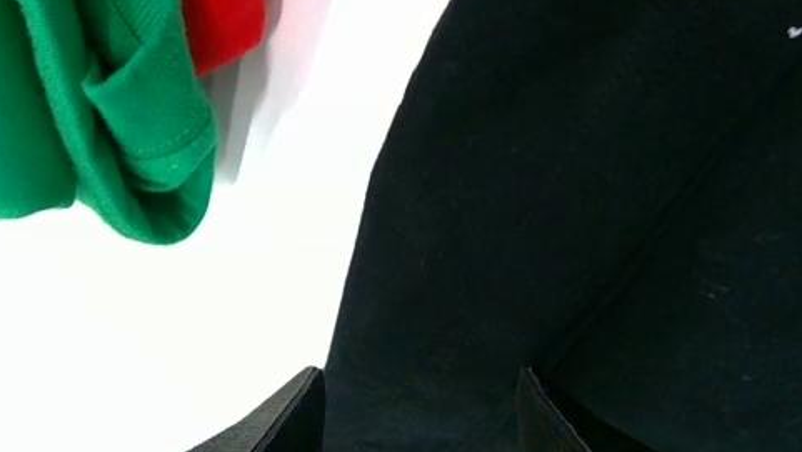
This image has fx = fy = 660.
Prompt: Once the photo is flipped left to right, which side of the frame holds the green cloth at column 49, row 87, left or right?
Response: Right.

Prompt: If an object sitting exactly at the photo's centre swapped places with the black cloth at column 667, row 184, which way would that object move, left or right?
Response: Right.

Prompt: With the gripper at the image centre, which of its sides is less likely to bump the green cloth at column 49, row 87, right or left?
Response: Right.

